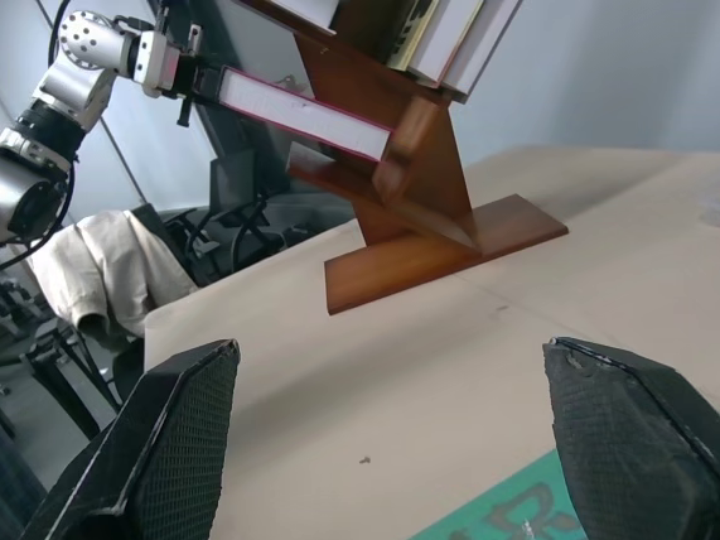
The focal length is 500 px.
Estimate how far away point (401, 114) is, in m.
0.56
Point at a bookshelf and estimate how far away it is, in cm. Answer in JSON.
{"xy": [444, 236], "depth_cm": 55.6}
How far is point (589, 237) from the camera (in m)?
0.52
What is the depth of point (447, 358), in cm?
43.1
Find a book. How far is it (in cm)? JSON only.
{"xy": [254, 97], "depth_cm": 41.7}
